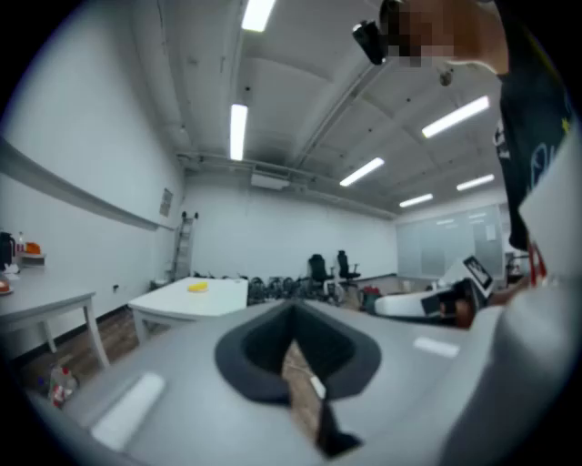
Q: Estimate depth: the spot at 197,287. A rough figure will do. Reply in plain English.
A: Its depth is about 0.8 m.
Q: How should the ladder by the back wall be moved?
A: Fold it and carry it upright
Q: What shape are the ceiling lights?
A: They are long, thin rectangles.
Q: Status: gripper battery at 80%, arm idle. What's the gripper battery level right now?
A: 80%
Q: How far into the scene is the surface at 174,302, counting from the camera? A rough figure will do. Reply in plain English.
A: It's 0.6 m away.
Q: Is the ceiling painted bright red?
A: No, it isn't
